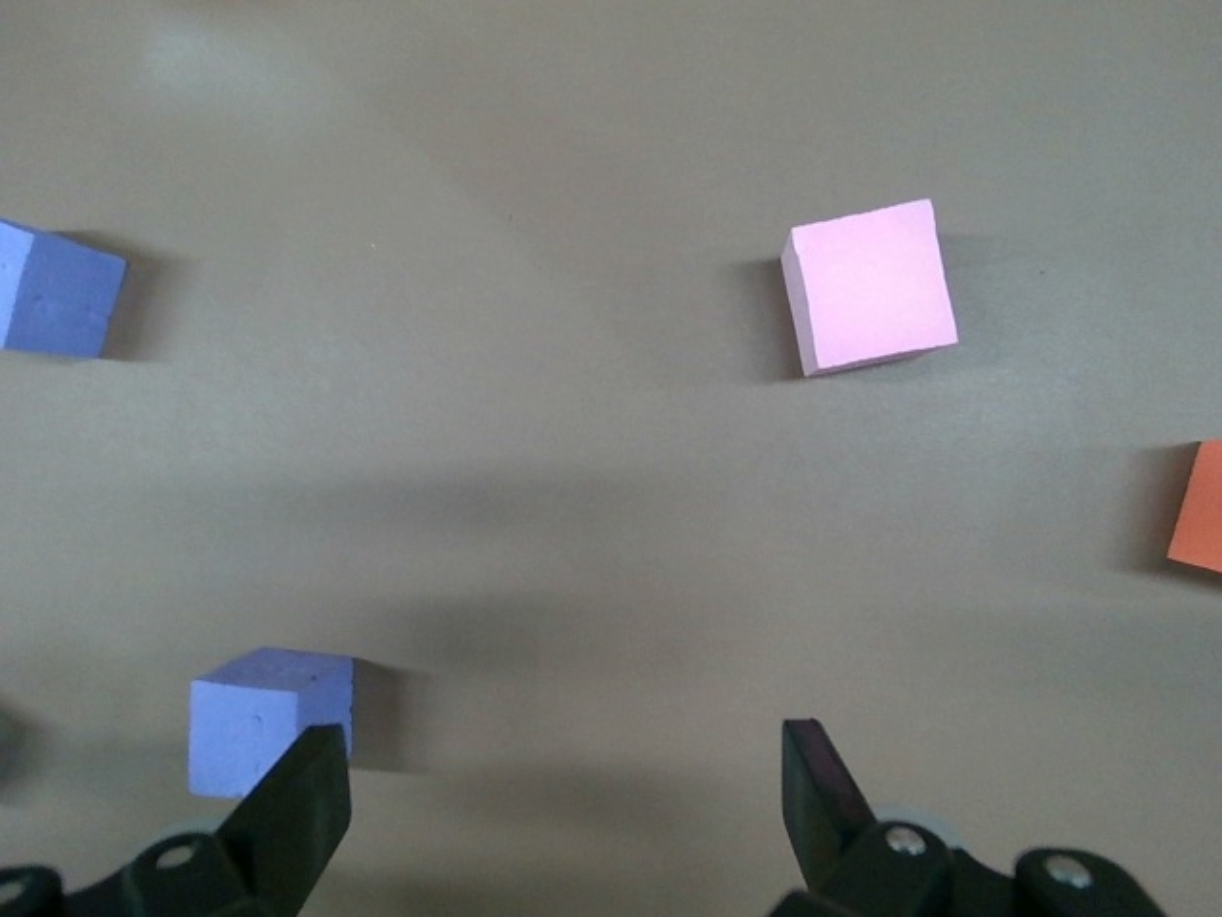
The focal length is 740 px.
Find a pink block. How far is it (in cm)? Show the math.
Pixel: (863, 276)
Opposite edges: (853, 215), (882, 360)
Size in the image = sqrt((882 - 853)^2 + (360 - 215)^2) = 148 px
Actual size ≈ 6.3 cm
Distance = focal length * actual size / size in the image = 740 * 6.3 / 148 = 31.5 cm
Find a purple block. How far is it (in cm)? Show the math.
Pixel: (252, 705)
Opposite edges: (191, 723), (350, 723)
Size in the image = 350 - 191 = 159 px
Actual size ≈ 7.9 cm
Distance = focal length * actual size / size in the image = 740 * 7.9 / 159 = 36.8 cm
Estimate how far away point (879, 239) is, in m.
0.315
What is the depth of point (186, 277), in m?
0.426
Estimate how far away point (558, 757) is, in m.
0.403
